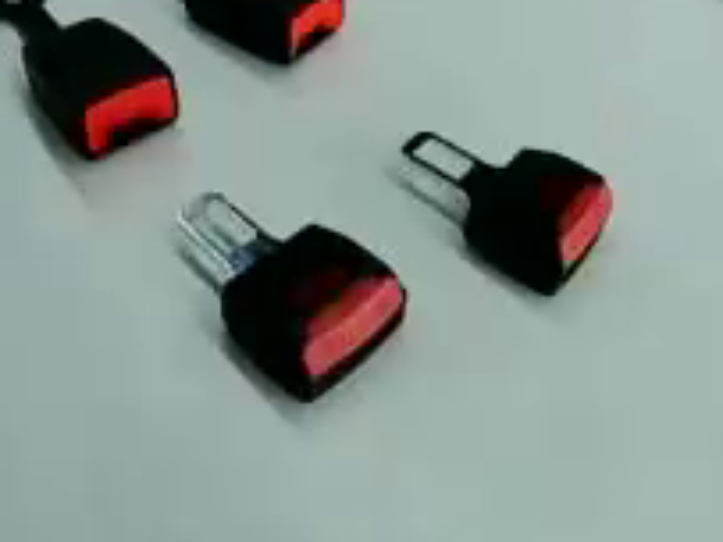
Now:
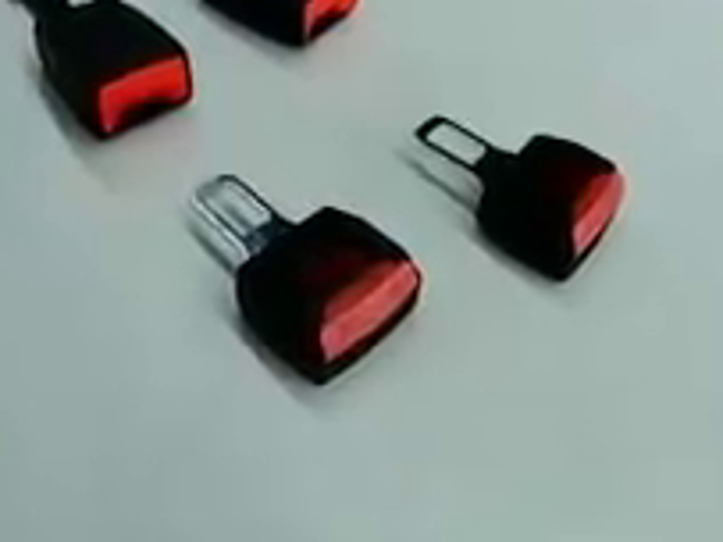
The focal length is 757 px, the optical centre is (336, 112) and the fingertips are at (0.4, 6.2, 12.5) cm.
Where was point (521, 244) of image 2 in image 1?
[509, 259]
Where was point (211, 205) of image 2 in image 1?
[197, 223]
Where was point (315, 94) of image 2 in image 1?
[301, 111]
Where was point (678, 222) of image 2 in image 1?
[670, 233]
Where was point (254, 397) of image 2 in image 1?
[243, 414]
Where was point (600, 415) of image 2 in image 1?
[588, 429]
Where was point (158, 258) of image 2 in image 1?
[146, 277]
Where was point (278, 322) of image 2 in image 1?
[264, 339]
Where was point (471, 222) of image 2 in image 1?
[459, 238]
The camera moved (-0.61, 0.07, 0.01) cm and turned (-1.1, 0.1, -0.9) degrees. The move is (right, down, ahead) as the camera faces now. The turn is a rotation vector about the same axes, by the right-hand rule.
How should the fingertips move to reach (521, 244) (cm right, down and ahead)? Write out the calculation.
Match in image 1: (509, 259)
Lens distortion: small
Without the rotation = (509, 259) rotated by (1.1, -0.1, 0.9) degrees = (505, 247)
Disparity in x = 505 - 521 = -16 px
Pixels from centre = 505 - 336 = 169 px
Depth = (focal length × move right - pixels from centre × move ahead) / disparity = (757 × (-0.61) - 169 × 0.01) / (-16) = (-461.77 - 1.69) / (-16) = -463.46 / (-16) = 29.0 cm
Right of the camera ≈ 7.3 cm
Down from the camera ≈ 5.2 cm
From the fingertips = (right, down, depth) - fingertips = (7.3, 5.2, 29.0) - (0.4, 6.2, 12.5) = (6.9, -1.0, 16.5) cm
Would closing now pinch that exact spot? no
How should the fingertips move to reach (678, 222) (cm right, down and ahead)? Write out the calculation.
Match in image 1: (670, 233)
Lens distortion: too large to triangulate
Estimated depth ≈ 31.7 cm
Right of the camera ≈ 15.5 cm
Down from the camera ≈ 5.0 cm
From the fingertips = (right, down, depth) - fingertips = (15.5, 5.0, 31.7) - (0.4, 6.2, 12.5) = (15.1, -1.2, 19.2) cm
Would closing now pinch that exact spot? no
